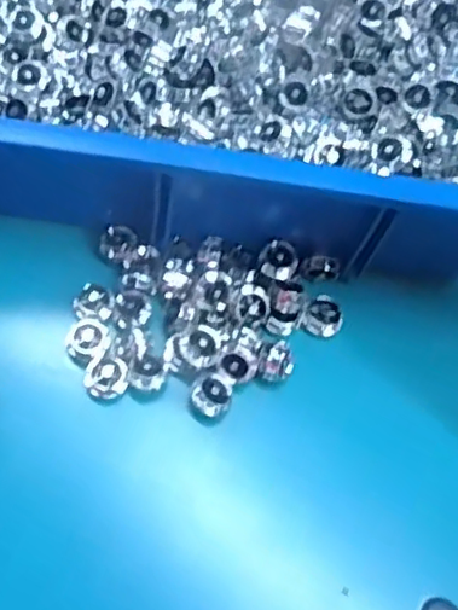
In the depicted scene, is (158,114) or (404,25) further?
(404,25)

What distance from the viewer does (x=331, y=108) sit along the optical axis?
1.663 feet

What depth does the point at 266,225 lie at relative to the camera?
48.9 centimetres

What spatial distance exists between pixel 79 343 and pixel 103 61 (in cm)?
20.3

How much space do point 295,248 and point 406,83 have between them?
0.152 meters

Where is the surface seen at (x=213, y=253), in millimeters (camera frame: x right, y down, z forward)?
(-11, -34, 485)

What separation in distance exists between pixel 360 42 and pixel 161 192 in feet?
0.636

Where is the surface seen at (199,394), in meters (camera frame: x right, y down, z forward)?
(-0.018, 0.052, 0.453)

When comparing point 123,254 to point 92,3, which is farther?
point 92,3

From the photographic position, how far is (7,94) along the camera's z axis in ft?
1.664

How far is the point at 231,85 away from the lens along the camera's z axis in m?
0.502

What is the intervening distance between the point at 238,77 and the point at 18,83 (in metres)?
0.157

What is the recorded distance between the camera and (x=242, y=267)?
1.629ft

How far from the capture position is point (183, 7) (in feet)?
1.644

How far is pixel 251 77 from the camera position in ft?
1.648

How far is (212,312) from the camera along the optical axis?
47.0 cm

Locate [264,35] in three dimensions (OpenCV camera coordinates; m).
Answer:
(0.025, -0.189, 0.511)

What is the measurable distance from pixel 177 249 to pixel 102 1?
20.9 cm

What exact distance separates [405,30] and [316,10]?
6.5 cm

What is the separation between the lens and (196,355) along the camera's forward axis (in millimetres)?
457
